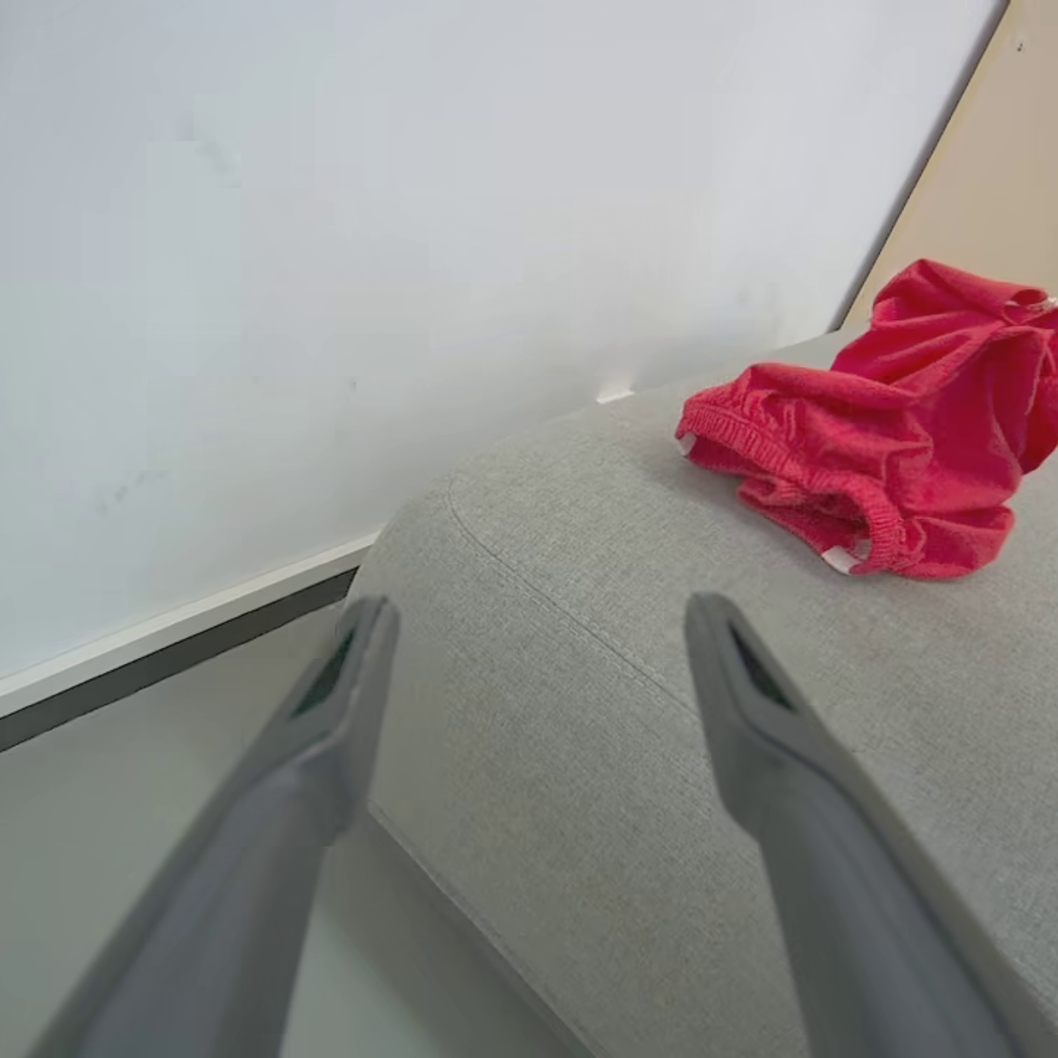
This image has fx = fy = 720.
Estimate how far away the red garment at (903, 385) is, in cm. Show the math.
Actual size: about 16.0 cm
Edges: (802, 537), (976, 277)
Size in pixels = sqrt((976 - 802)^2 + (537 - 277)^2) = 313 px
Depth = focal length * actual size / size in pixels = 720 * 16.0 / 313 = 36.8 cm
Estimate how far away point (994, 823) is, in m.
0.297
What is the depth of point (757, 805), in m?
0.081
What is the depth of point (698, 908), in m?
0.318
